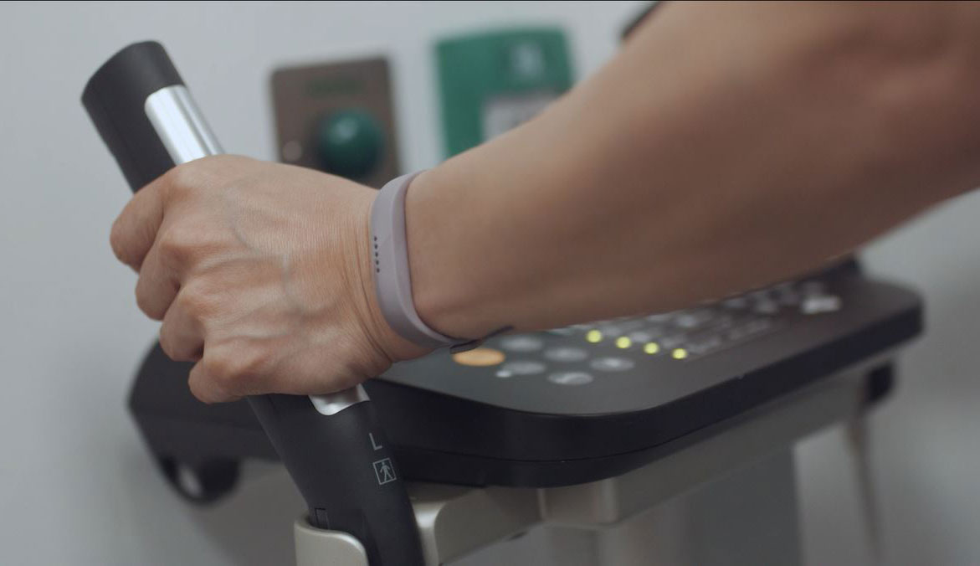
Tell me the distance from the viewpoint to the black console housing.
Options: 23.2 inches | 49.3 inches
23.2 inches
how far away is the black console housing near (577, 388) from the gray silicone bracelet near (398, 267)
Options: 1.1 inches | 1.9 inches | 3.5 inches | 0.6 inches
3.5 inches
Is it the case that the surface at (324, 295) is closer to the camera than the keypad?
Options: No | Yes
Yes
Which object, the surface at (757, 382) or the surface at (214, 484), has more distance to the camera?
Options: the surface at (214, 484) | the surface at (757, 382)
the surface at (214, 484)
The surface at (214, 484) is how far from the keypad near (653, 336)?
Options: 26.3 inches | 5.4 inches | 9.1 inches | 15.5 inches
9.1 inches
